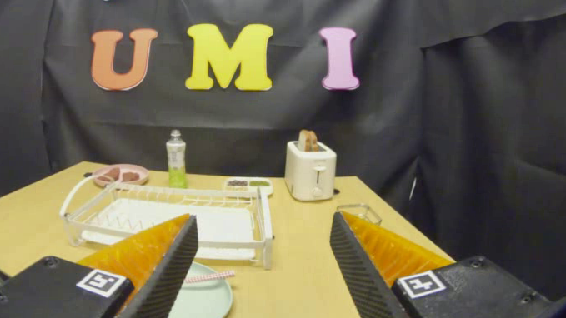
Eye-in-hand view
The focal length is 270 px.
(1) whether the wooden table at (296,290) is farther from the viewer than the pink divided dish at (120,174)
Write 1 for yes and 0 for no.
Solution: 0
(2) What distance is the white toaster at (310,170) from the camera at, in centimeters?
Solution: Approximately 78.7 centimeters.
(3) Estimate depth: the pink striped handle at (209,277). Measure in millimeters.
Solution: Approximately 401 millimeters.
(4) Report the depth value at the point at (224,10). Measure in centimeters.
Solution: Approximately 91.7 centimeters.
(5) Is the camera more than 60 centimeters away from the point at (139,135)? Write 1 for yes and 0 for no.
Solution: 1
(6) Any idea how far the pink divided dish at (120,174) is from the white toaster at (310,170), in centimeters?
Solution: Approximately 67.6 centimeters.
